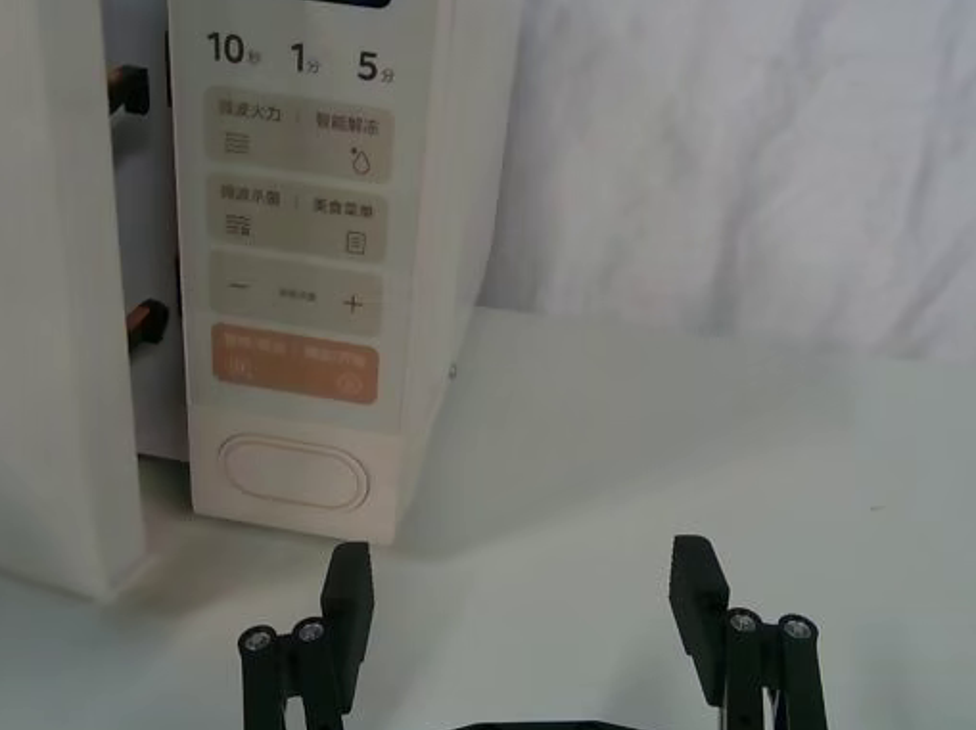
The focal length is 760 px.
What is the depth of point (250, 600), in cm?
27.1
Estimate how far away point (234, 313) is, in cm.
25.3
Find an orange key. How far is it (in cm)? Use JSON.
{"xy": [298, 366], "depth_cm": 25.8}
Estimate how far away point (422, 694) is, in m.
0.248
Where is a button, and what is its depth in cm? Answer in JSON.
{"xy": [292, 472], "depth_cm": 27.8}
